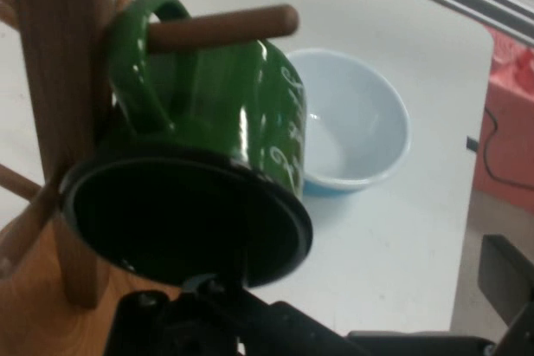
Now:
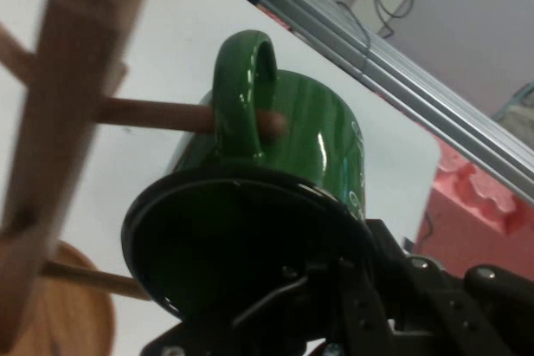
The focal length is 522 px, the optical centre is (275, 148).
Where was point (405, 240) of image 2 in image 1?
[468, 140]
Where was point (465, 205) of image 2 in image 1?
[529, 95]
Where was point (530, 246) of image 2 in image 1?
out of view
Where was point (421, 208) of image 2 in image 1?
[480, 104]
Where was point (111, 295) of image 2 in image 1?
hidden
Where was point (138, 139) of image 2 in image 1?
hidden
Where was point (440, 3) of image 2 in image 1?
out of view
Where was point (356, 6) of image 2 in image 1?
out of view
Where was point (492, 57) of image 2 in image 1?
out of view
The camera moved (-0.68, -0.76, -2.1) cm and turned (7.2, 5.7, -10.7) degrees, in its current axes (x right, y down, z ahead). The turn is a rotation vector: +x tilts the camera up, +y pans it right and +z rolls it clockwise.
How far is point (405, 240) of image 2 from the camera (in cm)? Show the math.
In image 1: (468, 140)
Lens distortion: small
Corrected for the turn = (468, 140) rotated by (-7.2, -5.7, 10.7) degrees = (405, 235)
Parallax in y = 235 - 240 = -5 px, too small to triangulate
Estimated depth: about 60.5 cm
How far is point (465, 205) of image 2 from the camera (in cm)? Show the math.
In image 1: (529, 95)
Lens distortion: small
Corrected for the turn = (529, 95) rotated by (-7.2, -5.7, 10.7) degrees = (467, 203)
Parallax in x = 467 - 465 = 2 px, too small to triangulate
Estimated depth: about 110.4 cm
